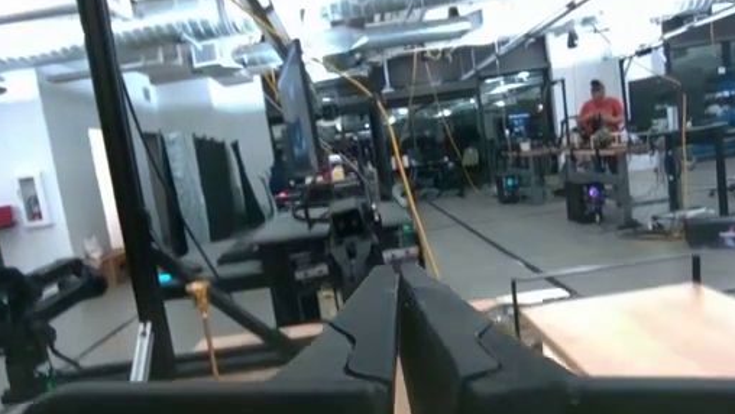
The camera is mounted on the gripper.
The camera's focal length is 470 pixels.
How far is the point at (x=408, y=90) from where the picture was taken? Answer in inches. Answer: 248.9
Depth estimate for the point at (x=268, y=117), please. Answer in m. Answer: 5.729
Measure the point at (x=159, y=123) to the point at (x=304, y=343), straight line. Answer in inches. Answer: 213.6
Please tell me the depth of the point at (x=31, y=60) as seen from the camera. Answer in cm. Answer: 447.0
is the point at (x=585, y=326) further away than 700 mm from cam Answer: no
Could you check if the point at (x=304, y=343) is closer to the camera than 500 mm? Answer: no
